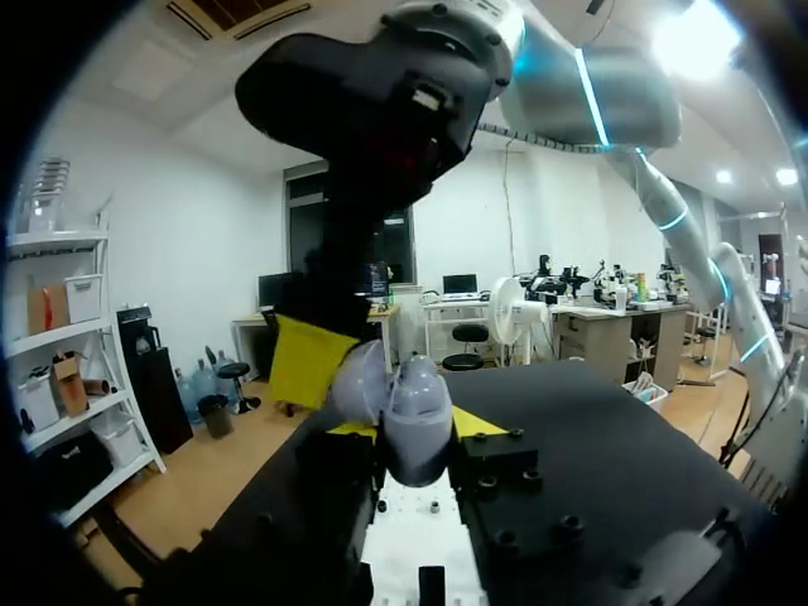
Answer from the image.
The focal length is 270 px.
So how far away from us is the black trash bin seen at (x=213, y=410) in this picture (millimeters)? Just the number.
1366
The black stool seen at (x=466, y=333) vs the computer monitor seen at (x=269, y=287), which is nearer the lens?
black stool
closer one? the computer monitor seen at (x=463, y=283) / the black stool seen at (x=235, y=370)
black stool
